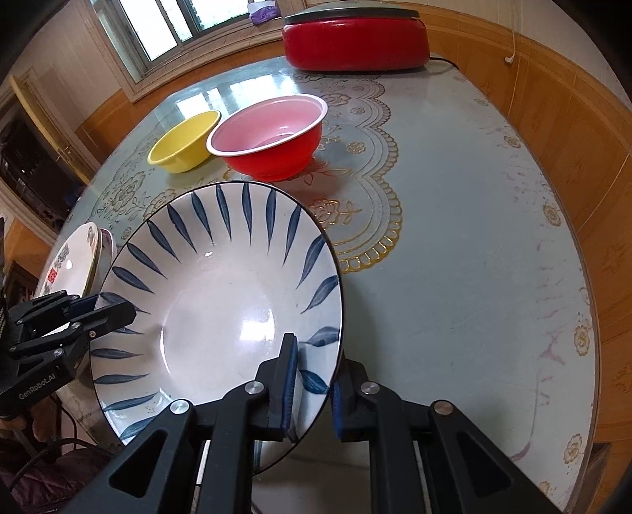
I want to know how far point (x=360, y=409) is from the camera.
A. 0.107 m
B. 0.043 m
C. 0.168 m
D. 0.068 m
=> D.
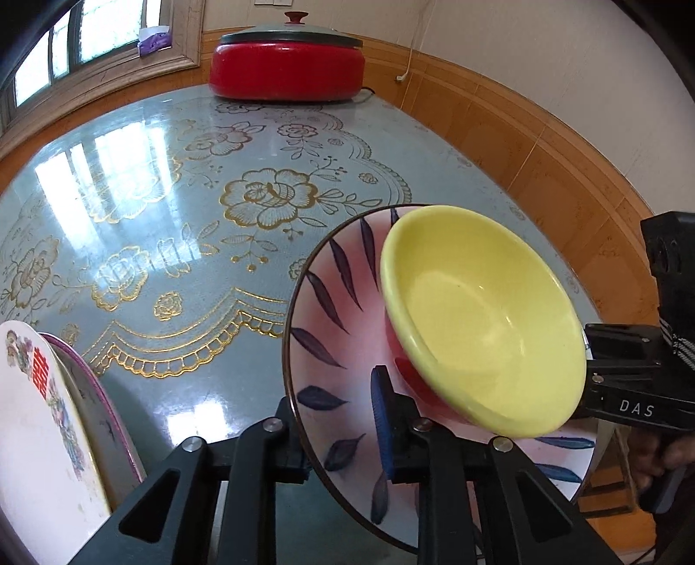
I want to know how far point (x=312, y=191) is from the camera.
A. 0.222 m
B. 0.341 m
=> A.
